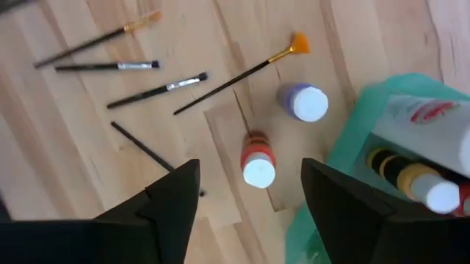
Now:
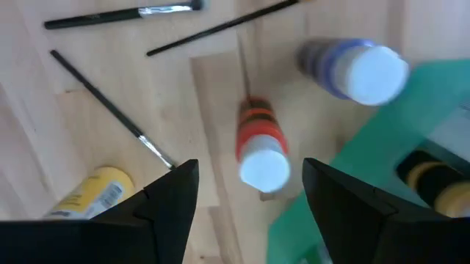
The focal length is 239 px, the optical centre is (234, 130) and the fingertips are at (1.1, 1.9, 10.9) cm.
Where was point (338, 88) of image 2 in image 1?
[295, 114]
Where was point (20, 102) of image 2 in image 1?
[90, 161]
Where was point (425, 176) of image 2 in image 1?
[387, 165]
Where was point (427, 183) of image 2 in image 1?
[390, 170]
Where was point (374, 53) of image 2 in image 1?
[305, 91]
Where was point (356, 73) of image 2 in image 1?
[299, 105]
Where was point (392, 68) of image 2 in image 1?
[318, 98]
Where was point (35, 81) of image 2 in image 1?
[100, 145]
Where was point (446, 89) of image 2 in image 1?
[377, 102]
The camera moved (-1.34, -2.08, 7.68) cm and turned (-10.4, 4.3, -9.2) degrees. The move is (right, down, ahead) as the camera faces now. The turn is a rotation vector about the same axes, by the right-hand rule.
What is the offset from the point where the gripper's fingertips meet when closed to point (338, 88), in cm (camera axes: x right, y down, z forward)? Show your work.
Same point in image 1: (295, 114)
Lens distortion: small
With the camera's turn undone = (295, 114) rotated by (10.4, -4.3, 9.2) degrees = (283, 79)
Disparity in x = 283 - 338 = -55 px
Pixels from centre = 283 - 234 = 49 px
Depth = (focal length * move right - pixels from centre * move ahead) / disparity = (239 * (-1.34) - 49 * 7.68) / (-55) = (-320.26 - 376.32) / (-55) = -696.58 / (-55) = 12.7 cm
Right of the camera = (x - centre x) * depth / focal length = (338 - 234) * 12.7 / 239 = 5.5 cm
Down from the camera = (y - centre y) * depth / focal length = (88 - 130) * 12.7 / 239 = -2.2 cm
From the fingertips = (right, down, depth) - fingertips = (5.5, -2.2, 12.7) - (1.1, 1.9, 10.9) = (4.4, -4.1, 1.8) cm
Between the fingers? no
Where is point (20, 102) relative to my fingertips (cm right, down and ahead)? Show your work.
Same point in image 1: (90, 161)
Lens distortion: small
With the camera's turn undone = (90, 161) rotated by (10.4, -4.3, 9.2) degrees = (64, 92)
Disparity in x = 64 - 20 = 44 px
Pixels from centre = 64 - 234 = -170 px
Depth = (focal length * move right - pixels from centre * move ahead) / disparity = (239 * (-1.34) - (-170) * 7.68) / 44 = (-320.26 - (-1305.6)) / 44 = 985.34 / 44 = 22.4 cm
Right of the camera ~ -20.4 cm
Down from the camera ~ -2.7 cm
From the fingertips = (right, down, depth) - fingertips = (-20.4, -2.7, 22.4) - (1.1, 1.9, 10.9) = (-21.5, -4.6, 11.5) cm
Between the fingers? no
